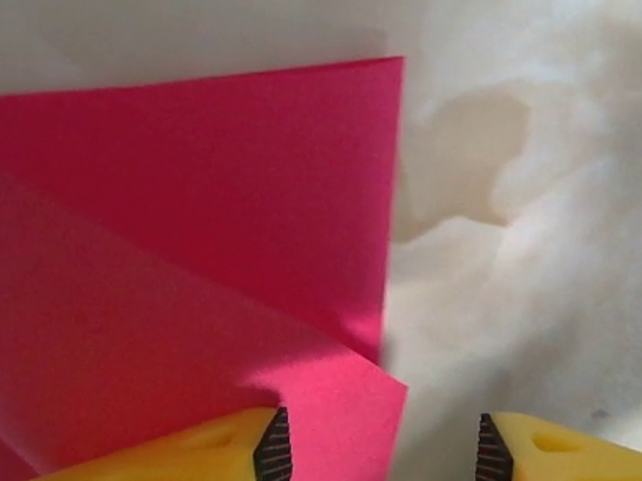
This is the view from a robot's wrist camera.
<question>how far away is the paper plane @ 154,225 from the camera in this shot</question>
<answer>3.0 inches</answer>
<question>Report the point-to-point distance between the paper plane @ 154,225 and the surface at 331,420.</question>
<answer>2.1 inches</answer>
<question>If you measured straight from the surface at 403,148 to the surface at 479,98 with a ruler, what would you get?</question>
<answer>0.6 inches</answer>
